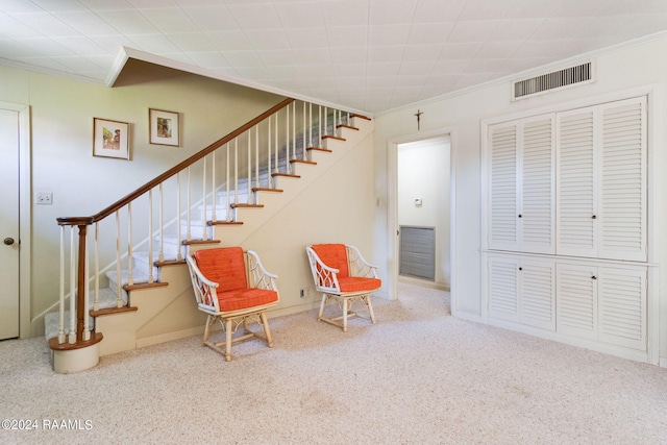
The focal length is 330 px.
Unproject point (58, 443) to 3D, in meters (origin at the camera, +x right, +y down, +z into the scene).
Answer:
(-1.37, 1.10, 1.63)

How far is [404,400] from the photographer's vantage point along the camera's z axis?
1.99 m

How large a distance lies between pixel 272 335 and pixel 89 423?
59.4 inches

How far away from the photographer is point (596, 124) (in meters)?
2.73

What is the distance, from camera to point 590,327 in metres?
2.76

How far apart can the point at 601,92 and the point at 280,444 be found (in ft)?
11.4

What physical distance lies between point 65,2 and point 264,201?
2095 millimetres

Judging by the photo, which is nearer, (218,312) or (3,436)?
(3,436)

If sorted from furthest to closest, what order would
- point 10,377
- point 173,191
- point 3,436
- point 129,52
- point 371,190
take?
1. point 371,190
2. point 173,191
3. point 129,52
4. point 10,377
5. point 3,436

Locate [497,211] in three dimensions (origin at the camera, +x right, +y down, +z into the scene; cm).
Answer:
(167, -12, 332)

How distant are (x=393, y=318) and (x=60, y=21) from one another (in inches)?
149

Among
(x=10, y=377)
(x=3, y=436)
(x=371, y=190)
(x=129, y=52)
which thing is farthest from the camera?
(x=371, y=190)

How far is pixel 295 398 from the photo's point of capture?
2.01 m

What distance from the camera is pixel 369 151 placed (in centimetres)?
456

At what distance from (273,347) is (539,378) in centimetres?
202

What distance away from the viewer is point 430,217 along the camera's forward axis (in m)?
5.33

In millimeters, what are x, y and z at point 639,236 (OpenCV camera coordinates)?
(2387, 106, 2545)

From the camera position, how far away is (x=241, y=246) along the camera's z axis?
11.1 ft

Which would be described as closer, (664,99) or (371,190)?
(664,99)

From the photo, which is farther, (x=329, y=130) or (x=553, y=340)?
(x=329, y=130)

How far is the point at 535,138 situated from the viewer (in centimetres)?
305

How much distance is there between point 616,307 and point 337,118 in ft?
12.4

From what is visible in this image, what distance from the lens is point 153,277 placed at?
9.68 ft
